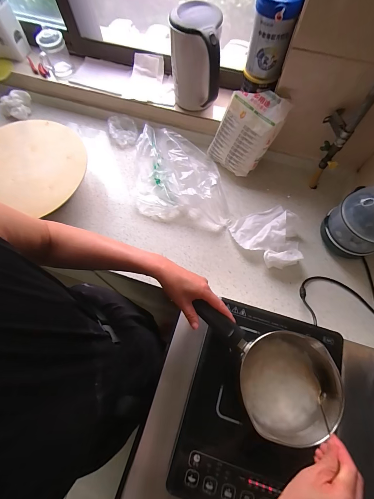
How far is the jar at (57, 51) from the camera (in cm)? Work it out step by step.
Opposite edges: (45, 28), (62, 79)
Physical size ≈ 18.2 cm
Size in the image = √((62 − 45)² + (79 − 28)²) = 54 px
Focal length ≈ 260 px
Distance from the camera = focal length × physical size / size in the image = 260 × 18.2 / 54 = 87.6 cm
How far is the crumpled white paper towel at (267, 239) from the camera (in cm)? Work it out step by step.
Opposite edges: (228, 229), (298, 229)
Physical size ≈ 19.9 cm
Size in the image = 298 − 228 = 70 px
Distance from the camera = focal length × physical size / size in the image = 260 × 19.9 / 70 = 73.9 cm
